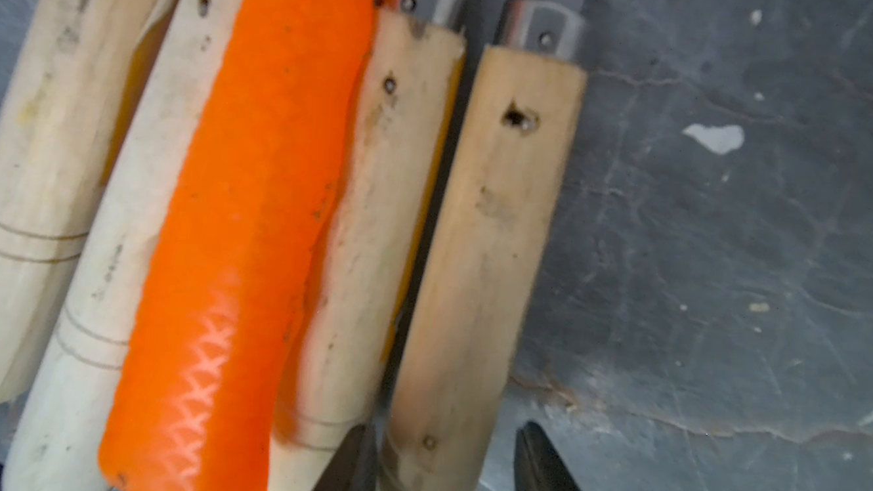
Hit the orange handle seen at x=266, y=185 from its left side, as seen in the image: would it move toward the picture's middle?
Yes
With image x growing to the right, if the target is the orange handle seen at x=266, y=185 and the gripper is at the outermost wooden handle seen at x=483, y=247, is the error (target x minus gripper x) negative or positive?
Negative
